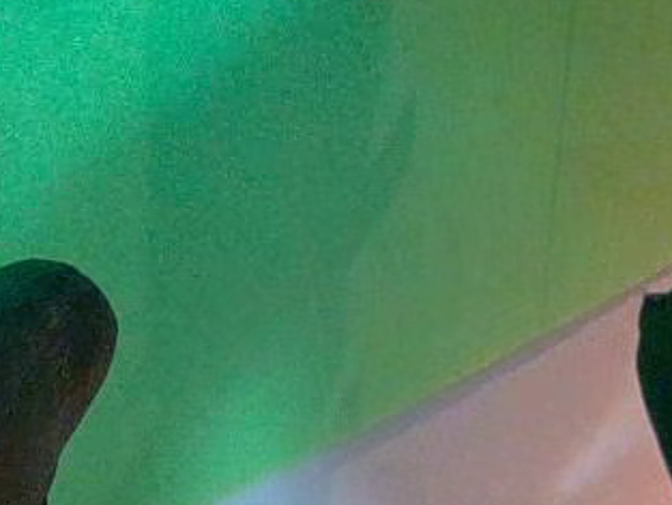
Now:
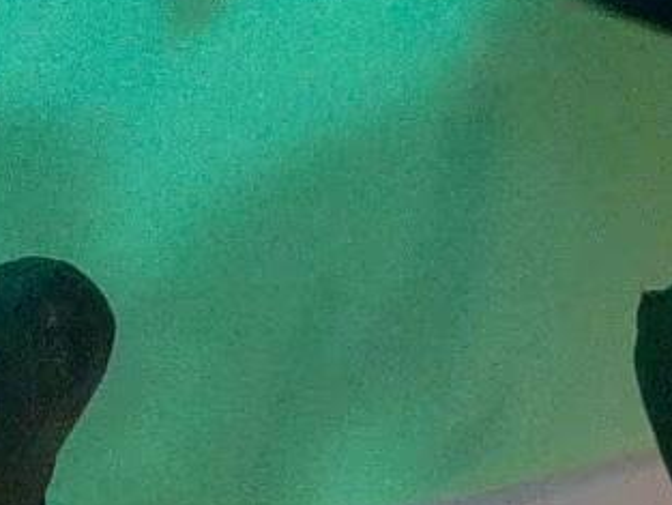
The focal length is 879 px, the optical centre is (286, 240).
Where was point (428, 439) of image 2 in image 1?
[284, 407]
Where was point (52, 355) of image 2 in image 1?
on the gripper
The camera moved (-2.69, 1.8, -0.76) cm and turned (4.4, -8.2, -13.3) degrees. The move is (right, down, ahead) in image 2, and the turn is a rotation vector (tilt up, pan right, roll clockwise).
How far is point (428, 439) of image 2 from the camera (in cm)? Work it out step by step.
Match in image 1: (284, 407)
Lens distortion: small
Corrected for the turn = (284, 407) rotated by (-4.4, 8.2, 13.3) degrees = (363, 489)
Disparity in x = 363 - 428 = -65 px
Pixels from centre = 363 - 286 = 77 px
Depth = (focal length * move right - pixels from centre * move ahead) / disparity = (879 * (-2.69) - 77 * (-0.76)) / (-65) = (-2364.51 - (-58.52)) / (-65) = -2305.99 / (-65) = 35.5 cm
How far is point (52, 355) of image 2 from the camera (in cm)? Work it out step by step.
Match in image 1: it moves with the camera, so can't triangulate
Depth by eye ~ 8.7 cm
